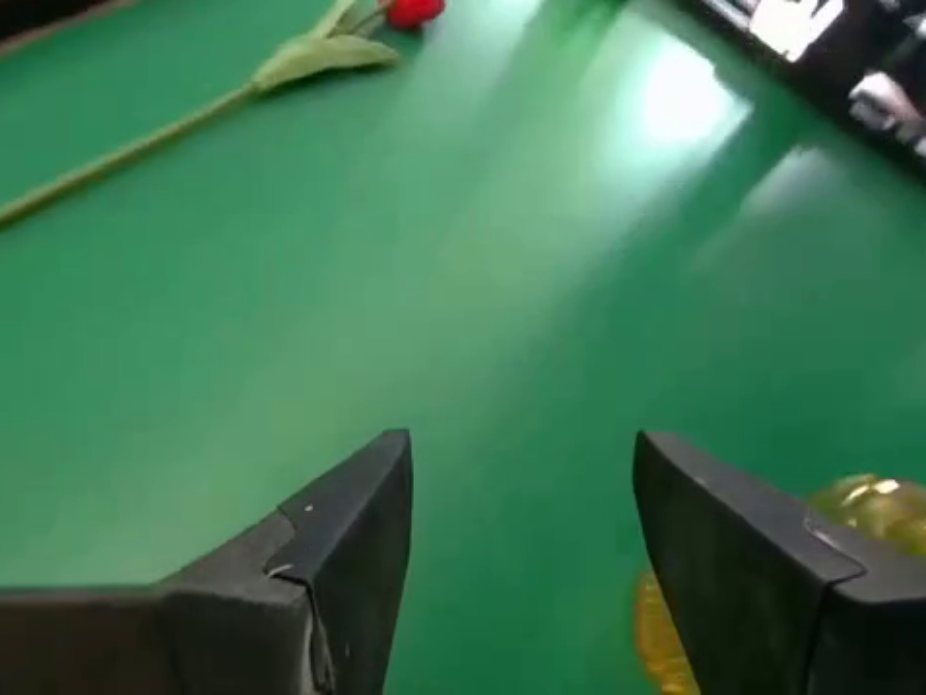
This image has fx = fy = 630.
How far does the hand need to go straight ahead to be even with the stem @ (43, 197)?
136 mm
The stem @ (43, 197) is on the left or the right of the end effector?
left
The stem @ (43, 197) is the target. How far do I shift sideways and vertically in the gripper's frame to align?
left by 165 mm, then up by 31 mm
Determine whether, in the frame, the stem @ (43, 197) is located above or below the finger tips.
above
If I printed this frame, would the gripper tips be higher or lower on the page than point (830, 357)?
lower
